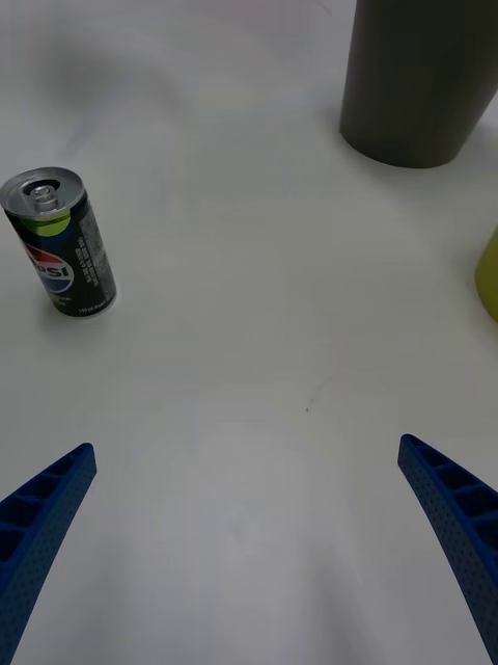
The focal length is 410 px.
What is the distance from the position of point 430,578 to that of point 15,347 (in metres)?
0.32

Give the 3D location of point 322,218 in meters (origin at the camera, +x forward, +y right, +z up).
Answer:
(0.417, 0.079, 0.119)

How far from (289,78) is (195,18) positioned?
0.25 m

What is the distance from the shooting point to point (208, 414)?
0.28 metres

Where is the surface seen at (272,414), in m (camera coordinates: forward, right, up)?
(0.285, 0.019, -0.055)

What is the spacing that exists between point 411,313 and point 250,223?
173 millimetres

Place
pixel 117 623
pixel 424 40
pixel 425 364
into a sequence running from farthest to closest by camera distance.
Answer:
pixel 424 40 > pixel 425 364 > pixel 117 623

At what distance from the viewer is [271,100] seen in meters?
0.55

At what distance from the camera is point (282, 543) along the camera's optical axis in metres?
0.24

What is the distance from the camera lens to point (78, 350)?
0.30 m

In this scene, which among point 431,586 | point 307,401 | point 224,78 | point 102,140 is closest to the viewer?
point 431,586

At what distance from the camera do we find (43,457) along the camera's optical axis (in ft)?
0.85

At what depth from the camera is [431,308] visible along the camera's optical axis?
0.36 meters

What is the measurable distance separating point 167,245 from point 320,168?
0.21 meters

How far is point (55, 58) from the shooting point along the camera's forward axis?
0.58 metres

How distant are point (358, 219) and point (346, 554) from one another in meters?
0.31

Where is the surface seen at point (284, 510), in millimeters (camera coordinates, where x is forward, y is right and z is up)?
(249, 24, -107)

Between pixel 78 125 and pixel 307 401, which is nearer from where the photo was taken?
pixel 307 401

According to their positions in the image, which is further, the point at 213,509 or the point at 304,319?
the point at 304,319

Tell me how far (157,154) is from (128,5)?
18.17 inches

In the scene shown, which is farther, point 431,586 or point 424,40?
point 424,40

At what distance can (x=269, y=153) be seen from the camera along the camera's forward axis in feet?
1.57

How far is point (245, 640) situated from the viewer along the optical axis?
21.0 cm
